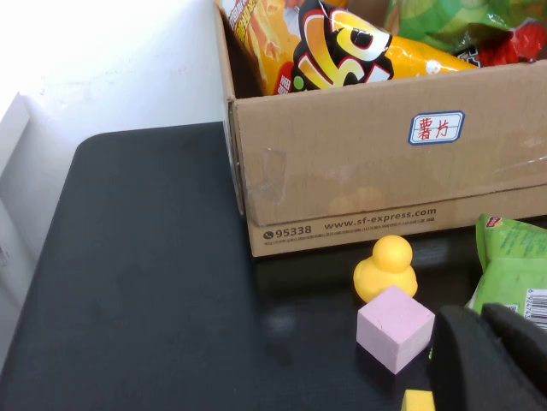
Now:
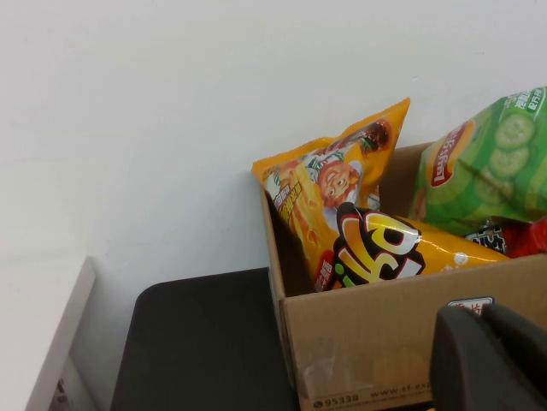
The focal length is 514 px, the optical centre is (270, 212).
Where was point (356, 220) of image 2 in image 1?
[321, 17]
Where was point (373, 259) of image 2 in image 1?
[337, 66]
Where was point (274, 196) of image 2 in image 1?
[230, 12]
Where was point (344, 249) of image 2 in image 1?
[305, 57]
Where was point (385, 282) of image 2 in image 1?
[348, 88]
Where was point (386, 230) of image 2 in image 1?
[354, 31]
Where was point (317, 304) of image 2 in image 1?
[271, 106]
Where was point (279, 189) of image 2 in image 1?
[236, 2]
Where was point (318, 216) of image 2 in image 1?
[278, 21]
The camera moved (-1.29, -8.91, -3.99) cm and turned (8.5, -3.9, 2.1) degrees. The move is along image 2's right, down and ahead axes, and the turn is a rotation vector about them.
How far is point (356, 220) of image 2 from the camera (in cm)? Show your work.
Match in image 1: (321, 17)
Lens distortion: small
Corrected for the turn = (321, 17) rotated by (-8.5, 3.9, -2.1) degrees = (348, 97)
Shift in y = 97 - 220 = -123 px
Pixels from centre = 97 - 212 = -115 px
Depth = (focal length · move down - pixels from centre · move ahead) / shift = (514 · (-8.91) - (-115) · (-3.99)) / (-123) = (-4579.74 - 458.85) / (-123) = -5038.59 / (-123) = 41.0 cm
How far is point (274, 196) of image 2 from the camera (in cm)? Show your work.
Match in image 1: (230, 12)
Lens distortion: small
Corrected for the turn = (230, 12) rotated by (-8.5, 3.9, -2.1) degrees = (261, 97)
Shift in y = 97 - 196 = -99 px
Pixels from centre = 97 - 212 = -115 px
Depth = (focal length · move down - pixels from centre · move ahead) / shift = (514 · (-8.91) - (-115) · (-3.99)) / (-99) = (-4579.74 - 458.85) / (-99) = -5038.59 / (-99) = 50.9 cm
